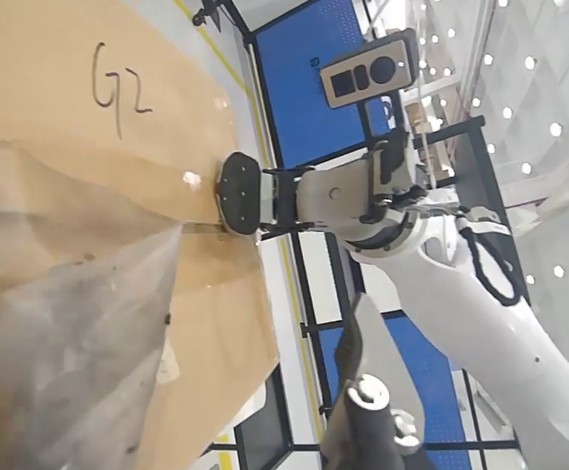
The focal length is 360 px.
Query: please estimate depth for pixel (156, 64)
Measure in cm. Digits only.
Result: 20.8
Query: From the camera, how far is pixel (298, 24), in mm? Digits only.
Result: 3638
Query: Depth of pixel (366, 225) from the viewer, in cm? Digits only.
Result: 28.5
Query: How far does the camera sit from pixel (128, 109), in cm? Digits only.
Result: 17.3
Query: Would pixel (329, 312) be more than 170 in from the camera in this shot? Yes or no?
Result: no
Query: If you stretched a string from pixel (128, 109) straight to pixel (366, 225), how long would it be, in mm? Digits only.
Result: 185
